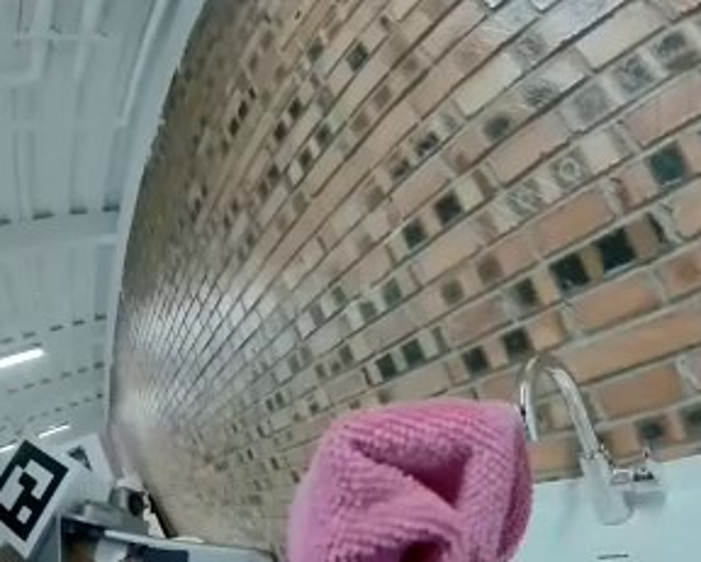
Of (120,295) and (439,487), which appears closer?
(439,487)

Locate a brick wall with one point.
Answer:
(690, 86)

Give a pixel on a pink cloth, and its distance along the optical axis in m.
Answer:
(407,531), 0.059 m

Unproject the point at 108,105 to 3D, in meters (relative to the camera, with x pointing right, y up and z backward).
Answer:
(-1.234, 0.965, -1.750)

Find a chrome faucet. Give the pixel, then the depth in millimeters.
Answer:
(580, 429), 380 millimeters

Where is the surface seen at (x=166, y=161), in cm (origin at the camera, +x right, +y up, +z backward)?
(-74.4, 51.3, -147.4)

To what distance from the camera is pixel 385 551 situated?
0.191ft

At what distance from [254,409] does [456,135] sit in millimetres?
1008

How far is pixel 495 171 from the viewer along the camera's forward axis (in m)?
0.535

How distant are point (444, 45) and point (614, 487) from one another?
0.700 meters

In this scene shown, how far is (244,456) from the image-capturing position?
4.218 feet

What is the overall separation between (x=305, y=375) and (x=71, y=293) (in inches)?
118.99

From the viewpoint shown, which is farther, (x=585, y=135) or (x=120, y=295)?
(x=120, y=295)

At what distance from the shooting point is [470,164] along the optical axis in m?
0.564

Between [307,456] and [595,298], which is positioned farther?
[307,456]

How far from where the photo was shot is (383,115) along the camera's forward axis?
0.676m

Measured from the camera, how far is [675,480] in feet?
1.064

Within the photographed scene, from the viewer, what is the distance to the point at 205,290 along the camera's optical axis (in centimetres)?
130.7

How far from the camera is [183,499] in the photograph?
7.360 feet

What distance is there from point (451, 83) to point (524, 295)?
354mm
